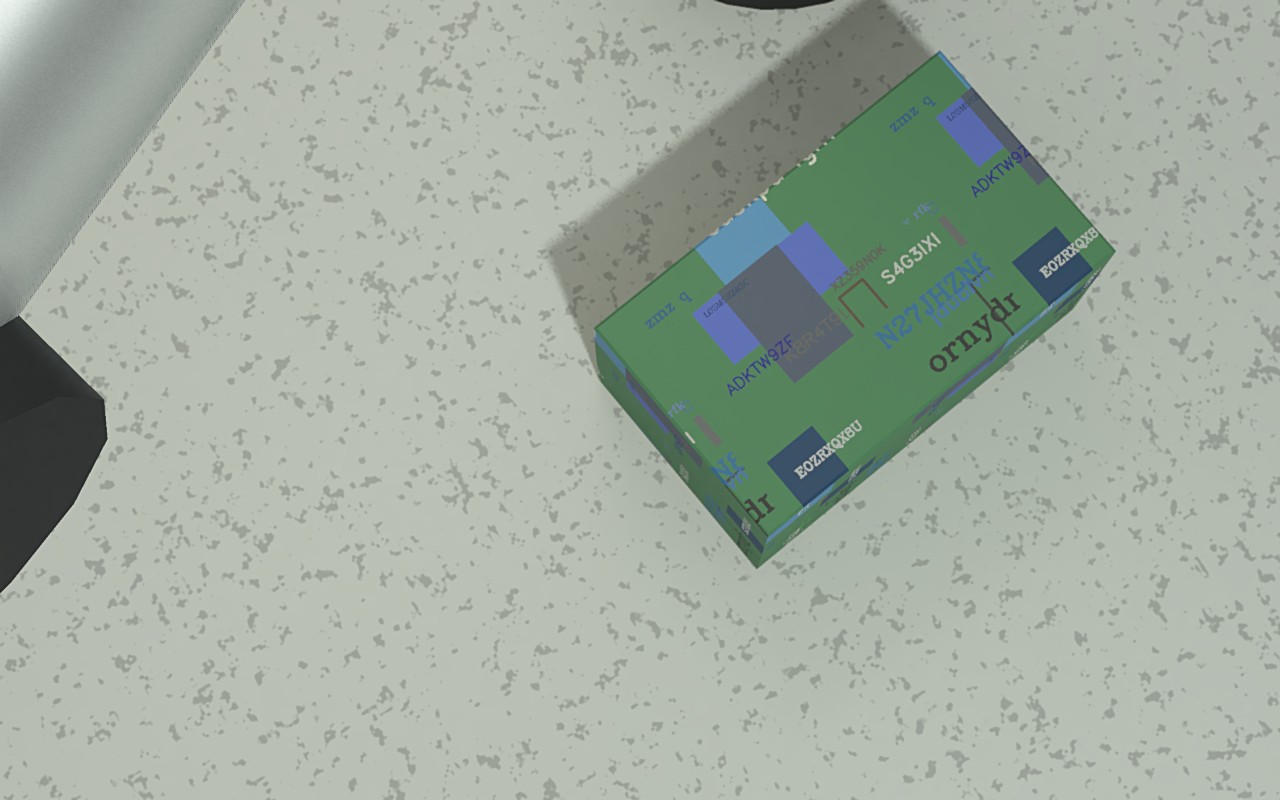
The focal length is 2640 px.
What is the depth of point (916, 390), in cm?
67.7
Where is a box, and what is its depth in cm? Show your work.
Location: (848, 308)
Edges: (664, 457), (1031, 155)
Size in the image = √((1031 - 664)² + (457 - 155)²) = 475 px
Real size ≈ 13.0 cm
Depth = focal length · real size / size in the image = 2640 · 13.0 / 475 = 72.3 cm
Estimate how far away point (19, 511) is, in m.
0.42
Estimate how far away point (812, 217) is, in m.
0.69
